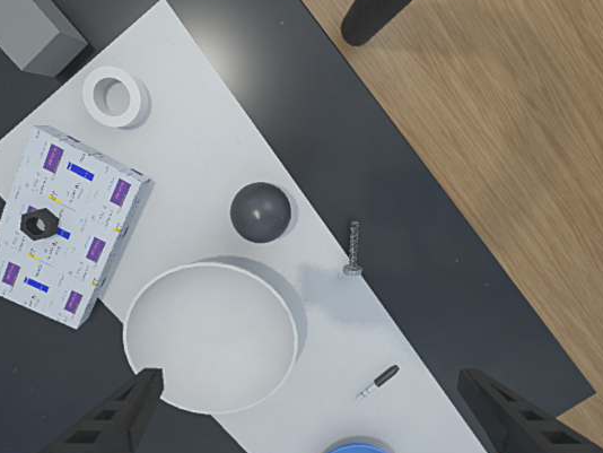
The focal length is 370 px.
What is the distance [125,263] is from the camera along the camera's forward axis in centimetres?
37.3

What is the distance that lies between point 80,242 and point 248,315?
0.596 feet

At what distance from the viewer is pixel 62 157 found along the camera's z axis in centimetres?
31.6

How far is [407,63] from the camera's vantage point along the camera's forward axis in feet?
3.418

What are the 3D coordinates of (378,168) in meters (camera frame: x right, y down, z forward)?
(0.074, -0.056, 0.363)

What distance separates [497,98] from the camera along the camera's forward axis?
108.3cm

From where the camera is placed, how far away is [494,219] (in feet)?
3.878

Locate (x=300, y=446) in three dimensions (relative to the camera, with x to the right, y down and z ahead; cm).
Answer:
(-0.2, 27.4, 45.0)

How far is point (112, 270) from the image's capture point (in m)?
0.374

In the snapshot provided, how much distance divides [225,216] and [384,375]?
10.01 inches

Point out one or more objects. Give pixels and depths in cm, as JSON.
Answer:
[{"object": "bolt", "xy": [352, 253], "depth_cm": 37.1}, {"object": "ball", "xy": [260, 212], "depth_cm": 30.9}, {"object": "bowl", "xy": [211, 337], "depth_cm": 39.7}, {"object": "plug", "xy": [378, 381], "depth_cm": 42.0}, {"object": "box", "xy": [85, 227], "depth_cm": 33.4}, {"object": "block", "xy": [29, 28], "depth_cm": 27.3}]

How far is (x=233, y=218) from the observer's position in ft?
1.056

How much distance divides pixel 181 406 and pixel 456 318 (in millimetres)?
309

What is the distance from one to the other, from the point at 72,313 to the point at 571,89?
1.323 metres

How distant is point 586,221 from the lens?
1203mm
